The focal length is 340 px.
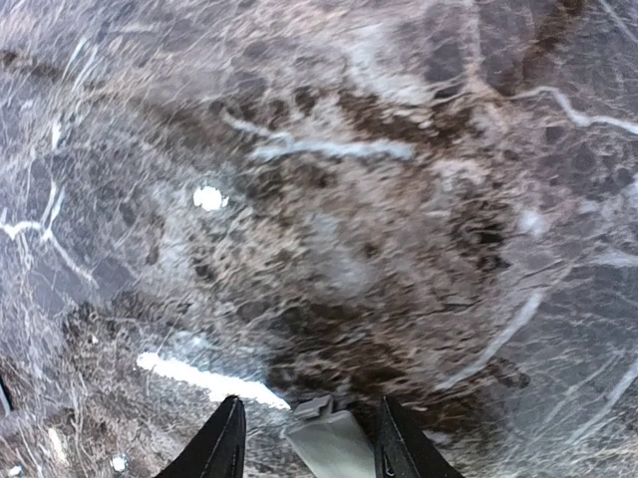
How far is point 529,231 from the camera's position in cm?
8.1

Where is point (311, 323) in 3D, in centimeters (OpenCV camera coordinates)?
(0.1, 2.5, 10.0)

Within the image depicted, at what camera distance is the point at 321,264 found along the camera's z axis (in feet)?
0.322

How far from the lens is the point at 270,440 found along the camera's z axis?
0.107 meters

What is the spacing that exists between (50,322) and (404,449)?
173 mm

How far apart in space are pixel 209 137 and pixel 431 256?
0.078 meters

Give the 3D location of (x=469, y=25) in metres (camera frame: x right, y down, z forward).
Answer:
(0.048, -0.064, 0.081)

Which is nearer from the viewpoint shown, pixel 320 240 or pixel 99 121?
pixel 320 240

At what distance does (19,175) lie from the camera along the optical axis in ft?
0.466

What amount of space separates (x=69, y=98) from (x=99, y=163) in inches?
1.83

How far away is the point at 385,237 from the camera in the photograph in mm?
93

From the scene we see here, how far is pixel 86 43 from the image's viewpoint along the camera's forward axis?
123 millimetres

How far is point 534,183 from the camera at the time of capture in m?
0.080

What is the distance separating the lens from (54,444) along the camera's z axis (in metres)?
0.156

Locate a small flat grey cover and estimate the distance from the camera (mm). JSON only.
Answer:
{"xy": [335, 453], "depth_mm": 96}

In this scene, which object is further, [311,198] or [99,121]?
[99,121]

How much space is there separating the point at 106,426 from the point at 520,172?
20.4cm
